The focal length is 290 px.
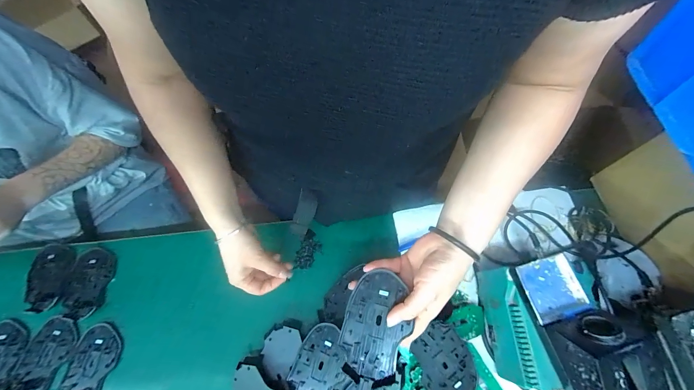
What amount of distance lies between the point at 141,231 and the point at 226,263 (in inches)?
16.80

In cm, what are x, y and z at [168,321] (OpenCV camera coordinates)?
(-29.4, 20.9, 48.1)

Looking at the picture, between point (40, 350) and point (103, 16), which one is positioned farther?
point (40, 350)

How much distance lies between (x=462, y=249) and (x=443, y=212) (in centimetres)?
5.0

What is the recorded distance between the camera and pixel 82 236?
2.171ft

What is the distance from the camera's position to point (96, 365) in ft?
1.459

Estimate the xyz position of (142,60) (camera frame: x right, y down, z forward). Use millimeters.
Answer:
(-231, -152, 330)

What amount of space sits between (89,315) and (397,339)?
0.502 metres

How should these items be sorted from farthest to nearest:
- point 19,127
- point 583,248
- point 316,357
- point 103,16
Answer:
point 19,127 > point 583,248 > point 316,357 > point 103,16

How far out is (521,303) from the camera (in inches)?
14.23

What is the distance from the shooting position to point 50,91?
497mm

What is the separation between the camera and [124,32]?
11.76 inches

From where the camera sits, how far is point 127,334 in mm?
460

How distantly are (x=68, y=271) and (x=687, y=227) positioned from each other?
944mm

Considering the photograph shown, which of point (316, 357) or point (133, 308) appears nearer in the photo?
point (316, 357)

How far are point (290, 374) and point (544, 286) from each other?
1.177 feet

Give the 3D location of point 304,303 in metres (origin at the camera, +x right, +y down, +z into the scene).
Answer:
(-0.067, 0.174, 0.465)

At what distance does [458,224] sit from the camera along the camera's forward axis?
1.025 feet

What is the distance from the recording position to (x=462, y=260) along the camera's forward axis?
301 mm

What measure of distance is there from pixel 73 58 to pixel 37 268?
0.381 metres

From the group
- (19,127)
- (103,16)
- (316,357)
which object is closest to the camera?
(103,16)

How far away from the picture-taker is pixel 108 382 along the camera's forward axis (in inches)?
17.12

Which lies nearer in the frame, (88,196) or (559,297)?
(559,297)
